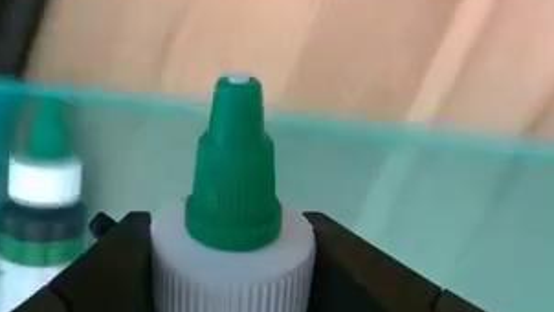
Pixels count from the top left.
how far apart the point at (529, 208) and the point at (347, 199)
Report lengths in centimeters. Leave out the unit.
6.8
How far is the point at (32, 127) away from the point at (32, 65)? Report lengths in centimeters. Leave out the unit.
3.0
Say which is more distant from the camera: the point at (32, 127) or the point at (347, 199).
point at (347, 199)
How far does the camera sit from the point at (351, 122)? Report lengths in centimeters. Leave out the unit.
23.6
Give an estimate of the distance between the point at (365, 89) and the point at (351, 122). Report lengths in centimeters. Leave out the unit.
1.4
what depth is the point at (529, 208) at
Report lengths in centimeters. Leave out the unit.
24.8
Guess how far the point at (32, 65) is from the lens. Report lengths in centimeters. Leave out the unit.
22.1
